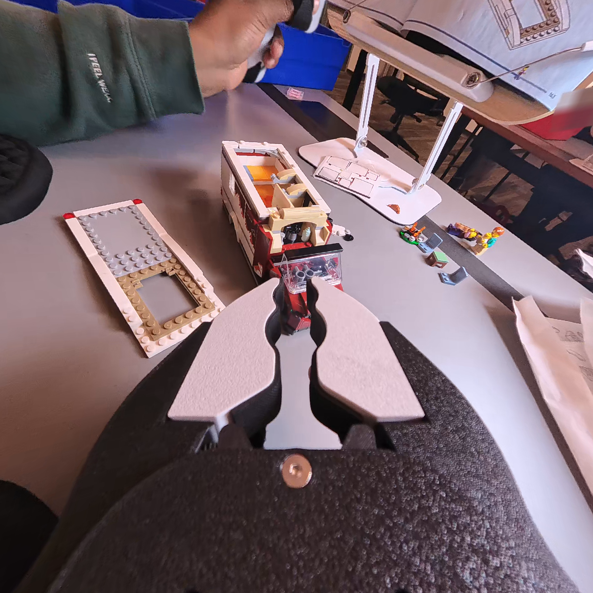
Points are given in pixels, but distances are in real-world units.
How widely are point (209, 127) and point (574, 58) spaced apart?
0.414 meters

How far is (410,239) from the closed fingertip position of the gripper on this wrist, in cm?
24.9

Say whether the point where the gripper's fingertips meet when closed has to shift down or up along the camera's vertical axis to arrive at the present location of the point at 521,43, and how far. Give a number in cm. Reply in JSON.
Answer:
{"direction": "up", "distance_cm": 20.7}

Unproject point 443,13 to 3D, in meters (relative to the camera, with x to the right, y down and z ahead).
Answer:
(0.137, -0.265, 0.233)

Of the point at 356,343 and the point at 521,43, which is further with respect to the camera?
the point at 521,43

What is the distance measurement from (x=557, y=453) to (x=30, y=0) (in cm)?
79.3

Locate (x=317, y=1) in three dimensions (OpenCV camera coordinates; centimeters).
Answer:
(2.2, -31.2, 26.3)

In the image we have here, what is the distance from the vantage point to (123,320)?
0.183m

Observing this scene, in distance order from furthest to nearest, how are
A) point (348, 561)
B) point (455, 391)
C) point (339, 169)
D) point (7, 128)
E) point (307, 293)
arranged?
point (339, 169), point (7, 128), point (307, 293), point (455, 391), point (348, 561)

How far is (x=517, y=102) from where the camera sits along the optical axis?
0.231m

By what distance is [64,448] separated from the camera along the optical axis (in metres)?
0.134

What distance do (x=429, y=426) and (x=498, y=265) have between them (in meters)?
0.397

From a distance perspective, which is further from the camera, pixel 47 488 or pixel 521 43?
pixel 521 43

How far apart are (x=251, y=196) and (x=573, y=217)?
2107mm

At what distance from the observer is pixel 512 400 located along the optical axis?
0.732 ft

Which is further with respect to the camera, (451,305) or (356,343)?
(451,305)

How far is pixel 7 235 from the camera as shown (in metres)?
0.200

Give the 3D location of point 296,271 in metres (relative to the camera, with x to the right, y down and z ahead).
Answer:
(0.000, -0.019, 0.190)

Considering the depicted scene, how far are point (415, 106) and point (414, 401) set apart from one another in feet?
9.013

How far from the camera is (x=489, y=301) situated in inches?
11.83

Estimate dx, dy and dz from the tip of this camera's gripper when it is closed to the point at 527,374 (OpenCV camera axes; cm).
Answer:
(22.9, 8.5, 10.1)

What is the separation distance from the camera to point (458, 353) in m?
0.241

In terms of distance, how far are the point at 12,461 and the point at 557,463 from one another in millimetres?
362

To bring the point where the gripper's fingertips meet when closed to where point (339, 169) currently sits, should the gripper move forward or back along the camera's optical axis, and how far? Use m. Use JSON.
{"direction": "forward", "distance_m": 0.250}

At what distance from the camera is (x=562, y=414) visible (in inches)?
8.42

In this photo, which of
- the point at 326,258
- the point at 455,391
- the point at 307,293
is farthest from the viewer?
the point at 326,258

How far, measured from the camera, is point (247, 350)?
82mm
